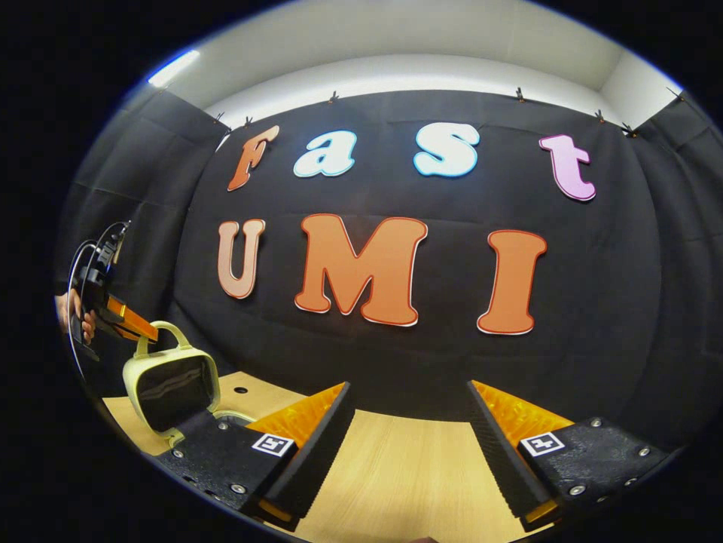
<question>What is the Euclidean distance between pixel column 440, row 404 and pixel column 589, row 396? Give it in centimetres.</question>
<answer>Around 51.0 centimetres.</answer>
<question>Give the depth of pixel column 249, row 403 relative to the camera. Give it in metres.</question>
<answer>Around 0.621 metres.</answer>
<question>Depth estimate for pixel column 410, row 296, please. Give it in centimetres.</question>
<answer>Around 58.7 centimetres.</answer>
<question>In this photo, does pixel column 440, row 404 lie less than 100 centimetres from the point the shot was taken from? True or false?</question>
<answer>True.</answer>
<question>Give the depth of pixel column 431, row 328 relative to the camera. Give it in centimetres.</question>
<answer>Around 57.4 centimetres.</answer>
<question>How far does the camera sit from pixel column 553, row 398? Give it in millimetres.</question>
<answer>Around 449 millimetres.</answer>
